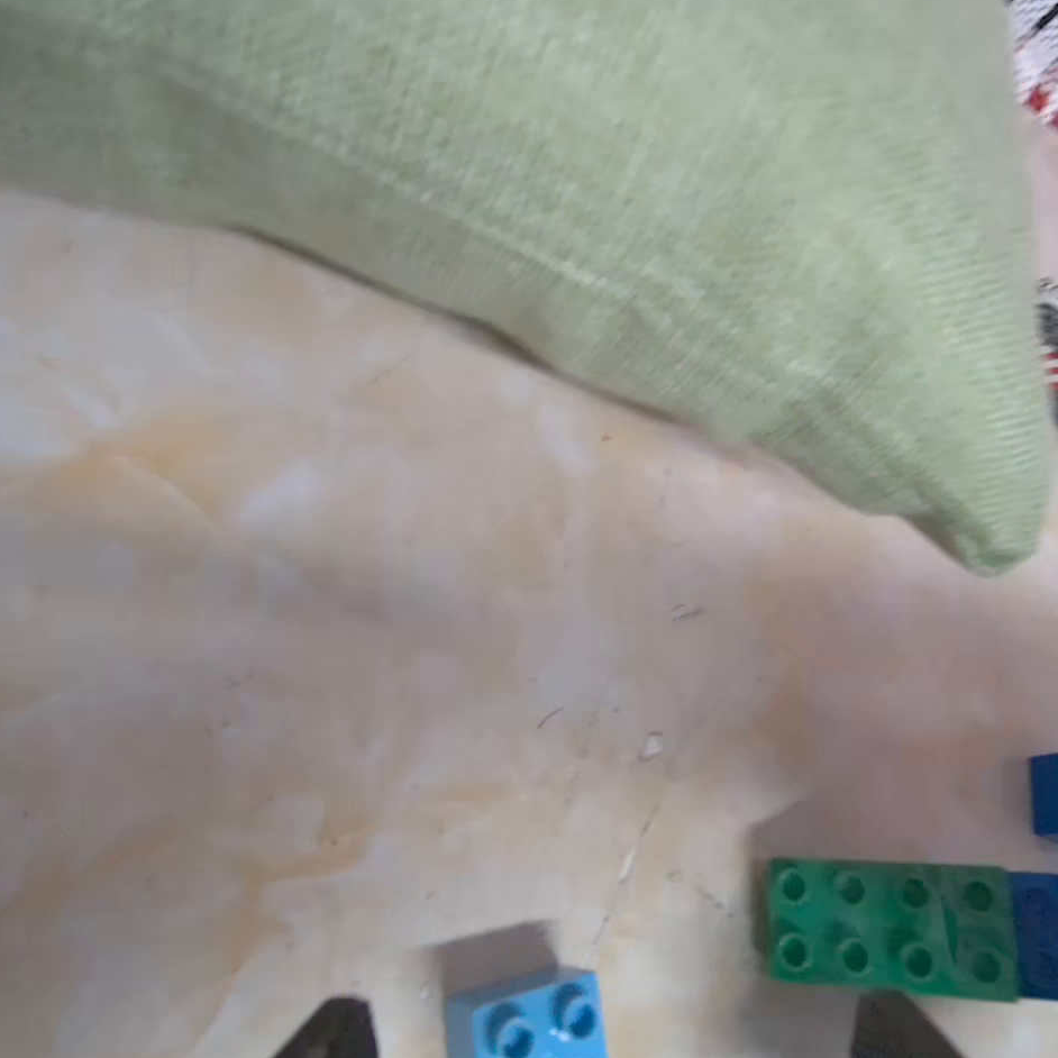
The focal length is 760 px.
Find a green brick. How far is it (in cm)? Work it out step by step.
Location: (865, 923)
Endpoints: (766, 923), (1014, 934)
Size in pixels = sqrt((1014 - 766)**2 + (934 - 923)**2) = 248 px
Physical size ~ 6.4 cm
Distance = focal length * physical size / size in pixels = 760 * 6.4 / 248 = 19.6 cm
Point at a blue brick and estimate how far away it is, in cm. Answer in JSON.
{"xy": [528, 1030], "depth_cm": 16.3}
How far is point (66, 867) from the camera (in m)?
0.147
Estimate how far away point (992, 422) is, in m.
0.171
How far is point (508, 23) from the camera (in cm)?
11.7
